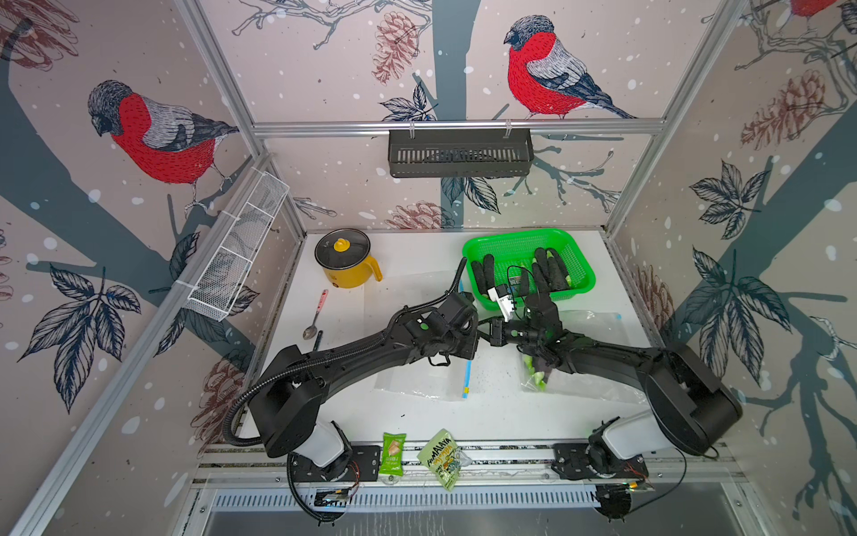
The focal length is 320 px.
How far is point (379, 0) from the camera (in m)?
0.756
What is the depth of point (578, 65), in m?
0.855
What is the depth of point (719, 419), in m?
0.445
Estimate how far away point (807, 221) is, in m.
0.558
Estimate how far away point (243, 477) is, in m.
0.735
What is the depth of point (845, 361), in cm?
52.5
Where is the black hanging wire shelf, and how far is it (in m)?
(436, 154), 1.083 m
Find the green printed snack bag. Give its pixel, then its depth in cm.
(441, 453), 75.3 cm
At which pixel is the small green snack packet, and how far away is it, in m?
(392, 463), 0.735 m
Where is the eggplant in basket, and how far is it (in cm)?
(560, 279), 101.4 cm
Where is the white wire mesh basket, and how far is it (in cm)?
(222, 274), 82.8 cm
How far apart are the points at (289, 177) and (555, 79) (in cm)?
87.1
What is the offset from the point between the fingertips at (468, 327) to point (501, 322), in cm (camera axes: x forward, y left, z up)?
-8.6, -6.7, 3.0
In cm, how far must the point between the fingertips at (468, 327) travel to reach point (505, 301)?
11.9
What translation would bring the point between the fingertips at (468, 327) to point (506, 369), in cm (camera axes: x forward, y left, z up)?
4.9, -10.9, -12.5
